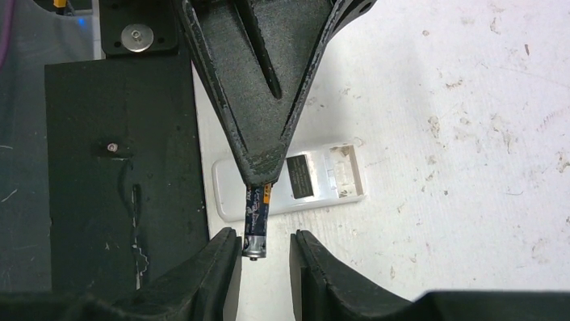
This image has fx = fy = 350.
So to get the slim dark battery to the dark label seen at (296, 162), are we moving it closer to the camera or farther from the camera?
Farther.
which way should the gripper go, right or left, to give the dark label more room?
Left.
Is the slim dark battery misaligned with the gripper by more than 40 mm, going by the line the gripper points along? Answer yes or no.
No.
